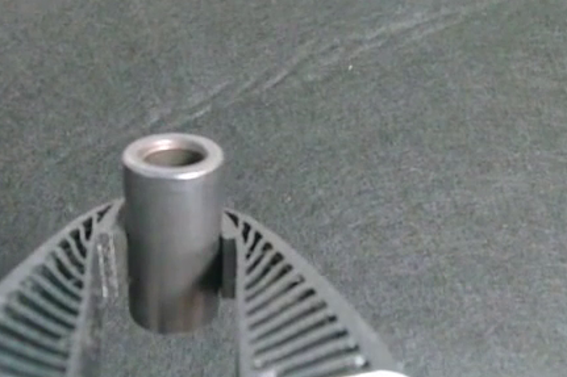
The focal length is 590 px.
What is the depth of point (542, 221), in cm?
23.4
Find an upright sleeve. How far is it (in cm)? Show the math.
Pixel: (172, 195)
Edges: (125, 233), (220, 233)
Apparent span = 220 - 125 = 95 px
True span: about 1.9 cm
Distance from the camera = focal length * true span / apparent span = 590 * 1.9 / 95 = 11.8 cm
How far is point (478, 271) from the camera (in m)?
0.224
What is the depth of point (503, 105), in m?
0.264
